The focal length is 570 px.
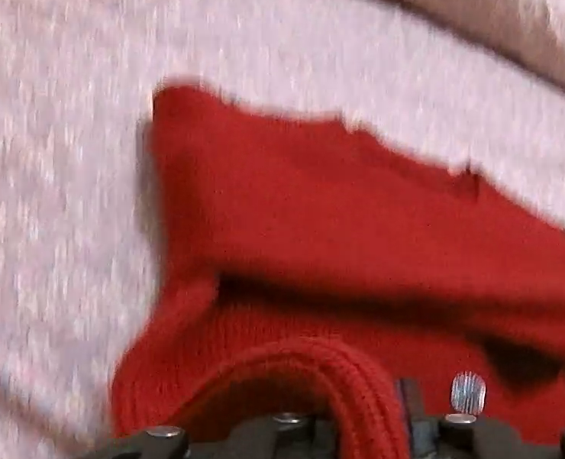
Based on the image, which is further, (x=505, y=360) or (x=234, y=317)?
(x=505, y=360)

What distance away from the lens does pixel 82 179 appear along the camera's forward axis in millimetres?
326

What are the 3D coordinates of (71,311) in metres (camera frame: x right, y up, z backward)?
(-0.106, -0.039, -0.268)

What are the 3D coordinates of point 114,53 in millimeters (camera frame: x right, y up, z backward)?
(-136, 138, -424)

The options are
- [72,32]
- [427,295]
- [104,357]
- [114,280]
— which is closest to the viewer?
[104,357]

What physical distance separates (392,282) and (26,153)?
23.3cm

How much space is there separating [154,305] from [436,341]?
172mm

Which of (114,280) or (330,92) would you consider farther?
(330,92)

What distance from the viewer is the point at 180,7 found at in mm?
525

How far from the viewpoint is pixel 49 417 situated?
22.9 centimetres

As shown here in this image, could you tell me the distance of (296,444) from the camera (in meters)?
0.10

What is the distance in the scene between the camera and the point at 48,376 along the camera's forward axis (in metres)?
0.24

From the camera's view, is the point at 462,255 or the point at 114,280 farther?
the point at 462,255

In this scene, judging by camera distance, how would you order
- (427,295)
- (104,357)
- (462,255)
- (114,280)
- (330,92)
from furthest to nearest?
(330,92) > (462,255) > (427,295) > (114,280) > (104,357)

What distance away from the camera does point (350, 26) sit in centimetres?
65.2

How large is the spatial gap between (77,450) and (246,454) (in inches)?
6.67

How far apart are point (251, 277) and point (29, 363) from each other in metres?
0.12

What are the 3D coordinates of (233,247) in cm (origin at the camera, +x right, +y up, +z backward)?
(-2.5, -0.9, -28.7)

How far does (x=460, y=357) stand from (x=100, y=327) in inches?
8.43

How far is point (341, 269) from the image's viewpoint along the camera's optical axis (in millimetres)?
312

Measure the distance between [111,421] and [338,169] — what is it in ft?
0.73

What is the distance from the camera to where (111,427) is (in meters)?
0.24

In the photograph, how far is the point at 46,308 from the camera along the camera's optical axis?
26.3cm
